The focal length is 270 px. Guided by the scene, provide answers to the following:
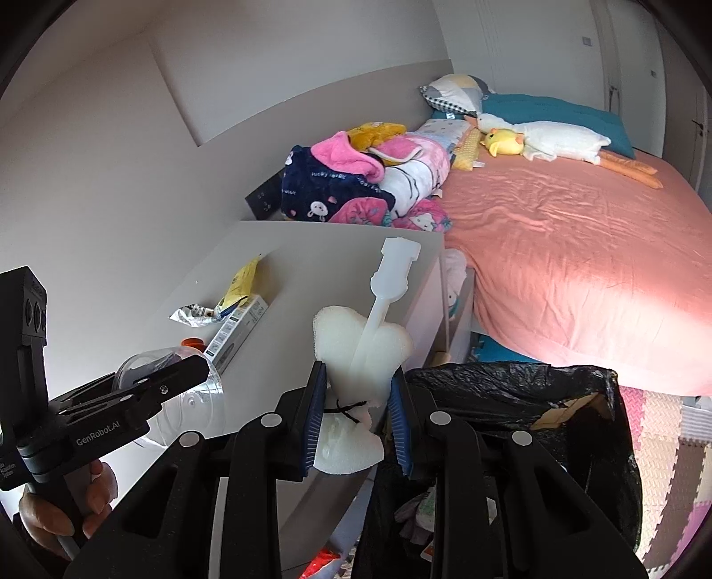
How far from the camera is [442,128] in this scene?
3.919 feet

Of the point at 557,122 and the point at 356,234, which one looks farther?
the point at 557,122

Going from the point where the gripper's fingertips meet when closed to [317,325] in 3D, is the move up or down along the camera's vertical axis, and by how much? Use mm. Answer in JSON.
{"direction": "up", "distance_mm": 25}

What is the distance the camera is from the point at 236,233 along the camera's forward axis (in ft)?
1.87

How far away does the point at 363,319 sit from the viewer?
0.401ft

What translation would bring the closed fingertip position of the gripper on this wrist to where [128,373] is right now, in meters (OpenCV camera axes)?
(-0.171, 0.018, 0.016)

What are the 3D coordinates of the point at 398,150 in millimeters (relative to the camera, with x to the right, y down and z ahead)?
(129, -453, 741)

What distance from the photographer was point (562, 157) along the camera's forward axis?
0.94 metres

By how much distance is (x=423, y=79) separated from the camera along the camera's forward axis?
4.281 ft

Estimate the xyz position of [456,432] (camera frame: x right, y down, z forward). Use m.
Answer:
(0.029, 0.038, 0.068)

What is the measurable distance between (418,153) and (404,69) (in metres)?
0.86

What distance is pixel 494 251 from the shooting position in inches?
27.32

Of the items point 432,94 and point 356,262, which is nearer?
point 356,262

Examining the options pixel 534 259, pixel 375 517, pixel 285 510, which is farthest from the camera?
pixel 534 259

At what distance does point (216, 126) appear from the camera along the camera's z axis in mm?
480

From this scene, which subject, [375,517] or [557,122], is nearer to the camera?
[375,517]

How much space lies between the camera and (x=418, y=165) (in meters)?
0.76

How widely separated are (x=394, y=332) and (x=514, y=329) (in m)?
0.83

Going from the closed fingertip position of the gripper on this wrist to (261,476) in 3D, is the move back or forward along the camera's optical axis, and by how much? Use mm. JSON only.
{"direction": "back", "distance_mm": 76}

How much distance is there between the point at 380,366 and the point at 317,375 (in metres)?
0.03

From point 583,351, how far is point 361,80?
1.29m

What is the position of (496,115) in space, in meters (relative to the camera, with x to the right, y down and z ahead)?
(0.812, -1.064, 1.163)

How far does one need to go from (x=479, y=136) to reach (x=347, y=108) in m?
0.83

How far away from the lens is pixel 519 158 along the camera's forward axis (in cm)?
100.1

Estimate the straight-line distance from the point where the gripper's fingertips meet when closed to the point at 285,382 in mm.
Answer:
180

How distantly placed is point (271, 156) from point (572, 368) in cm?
78.6

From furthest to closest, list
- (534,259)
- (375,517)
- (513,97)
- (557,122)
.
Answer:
(513,97) → (557,122) → (534,259) → (375,517)
